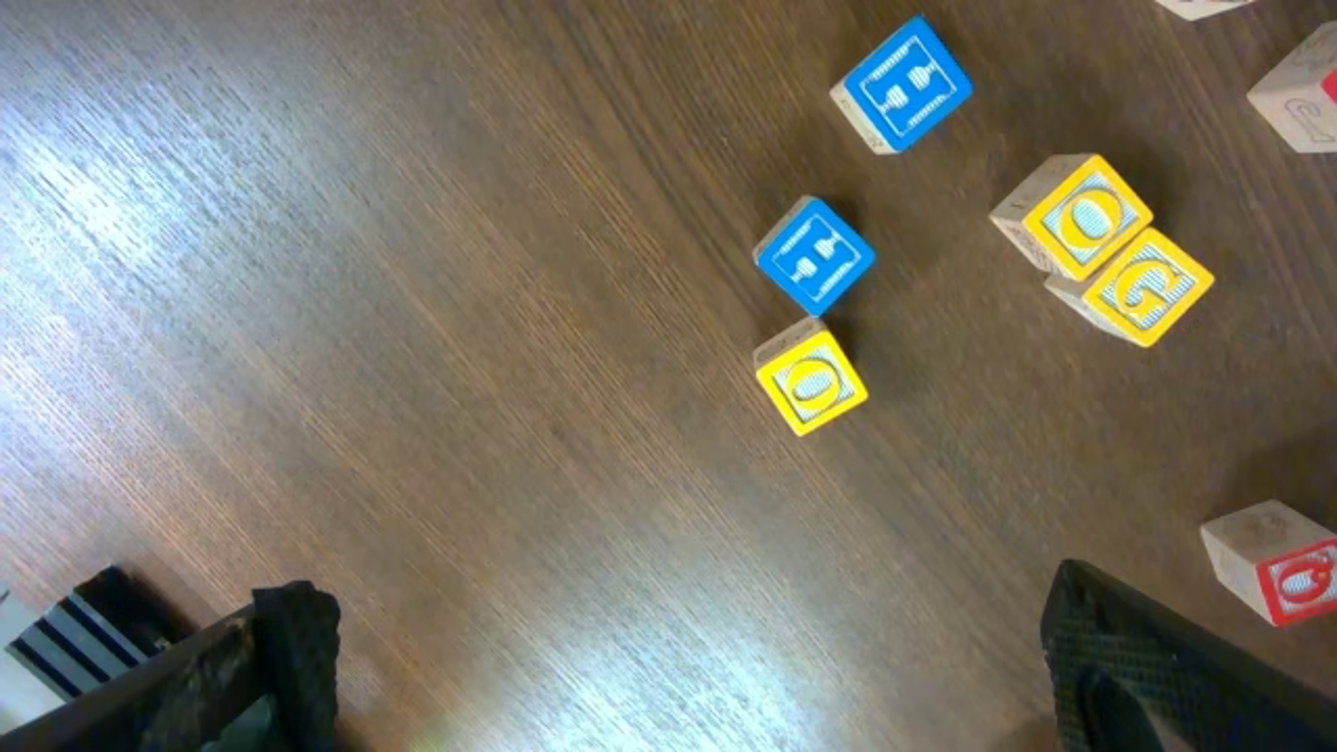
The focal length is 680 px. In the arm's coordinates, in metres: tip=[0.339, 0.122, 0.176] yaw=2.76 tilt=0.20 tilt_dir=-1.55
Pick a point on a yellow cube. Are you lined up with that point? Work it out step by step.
Yellow cube: at (805, 372)
Where the gripper would land: (705, 337)
Offset right in the picture ≈ 0.037 m
Offset up in the picture ≈ -0.004 m
Picture right, in the arm's axes = (cos(yaw), sin(yaw)) = (cos(2.76), sin(2.76)) = (-0.928, 0.372)
Picture up, in the arm's axes = (-sin(yaw), cos(yaw)) = (-0.372, -0.928)
Move = offset right × picture right + offset up × picture up = 0.037 × (-0.928, 0.372) + (-0.004) × (-0.372, -0.928) = (-0.033, 0.017) m
New position = tip + move = (0.339, 0.122) + (-0.033, 0.017) = (0.306, 0.139) m
Distance to move = √((-0.033)² + 0.017²) = 0.037 m
Lined up (within 0.02 m)? 0.037 ≥ 0.02, so no
